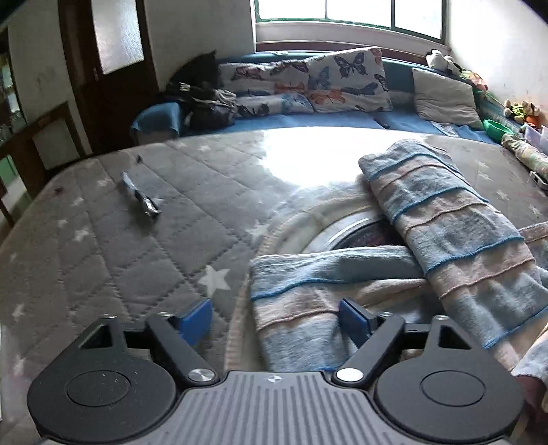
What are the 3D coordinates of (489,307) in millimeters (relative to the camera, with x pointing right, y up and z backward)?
(138, -43, -118)

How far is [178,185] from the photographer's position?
283 mm

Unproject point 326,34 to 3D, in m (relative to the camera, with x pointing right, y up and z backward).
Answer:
(0.472, 1.938, -1.772)

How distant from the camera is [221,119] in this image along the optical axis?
121.1cm

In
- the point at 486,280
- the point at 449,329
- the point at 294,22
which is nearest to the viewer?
the point at 449,329

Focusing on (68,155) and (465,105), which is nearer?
(465,105)

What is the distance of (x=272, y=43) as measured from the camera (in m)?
1.598

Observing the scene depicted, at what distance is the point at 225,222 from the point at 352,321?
14.9cm

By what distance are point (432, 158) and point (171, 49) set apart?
2.003 metres

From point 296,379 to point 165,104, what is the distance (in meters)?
1.390

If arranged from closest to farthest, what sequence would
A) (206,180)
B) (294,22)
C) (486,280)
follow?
(486,280)
(206,180)
(294,22)

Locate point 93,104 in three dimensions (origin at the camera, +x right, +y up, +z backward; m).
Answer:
(-1.722, 1.285, -1.673)

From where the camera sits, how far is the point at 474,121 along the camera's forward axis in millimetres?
1306

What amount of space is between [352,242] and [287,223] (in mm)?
59

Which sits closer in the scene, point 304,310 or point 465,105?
point 304,310

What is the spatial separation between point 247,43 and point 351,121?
38.89 inches

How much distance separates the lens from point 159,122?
1040 mm

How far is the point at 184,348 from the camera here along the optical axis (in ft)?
0.244

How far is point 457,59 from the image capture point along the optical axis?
64.40 inches

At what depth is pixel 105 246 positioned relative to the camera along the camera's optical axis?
216 millimetres

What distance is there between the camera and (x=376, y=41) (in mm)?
1778

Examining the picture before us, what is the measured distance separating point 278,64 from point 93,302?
170.1 cm

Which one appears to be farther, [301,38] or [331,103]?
[301,38]
